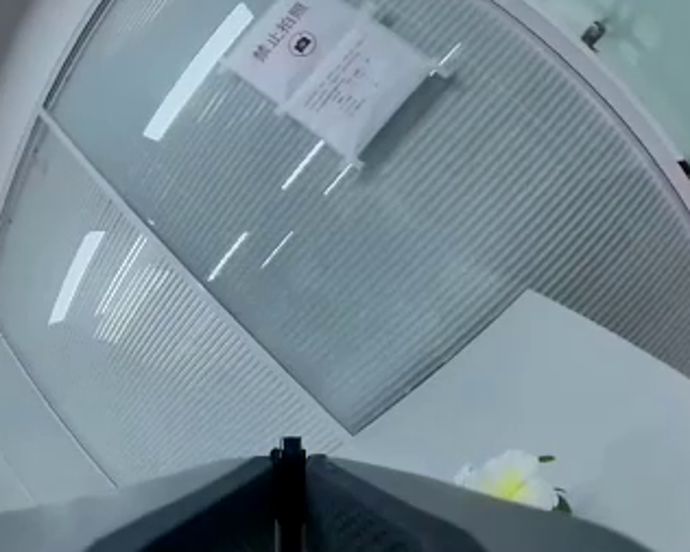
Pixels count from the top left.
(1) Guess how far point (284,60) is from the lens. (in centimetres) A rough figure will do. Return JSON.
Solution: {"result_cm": 77}
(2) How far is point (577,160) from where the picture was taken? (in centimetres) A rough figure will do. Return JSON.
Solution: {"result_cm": 72}
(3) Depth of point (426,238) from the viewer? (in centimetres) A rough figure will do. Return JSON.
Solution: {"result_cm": 80}
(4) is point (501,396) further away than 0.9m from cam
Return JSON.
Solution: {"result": false}
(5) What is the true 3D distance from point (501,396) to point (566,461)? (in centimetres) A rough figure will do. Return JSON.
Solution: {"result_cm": 21}
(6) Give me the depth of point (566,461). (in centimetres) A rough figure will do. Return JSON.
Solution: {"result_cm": 31}
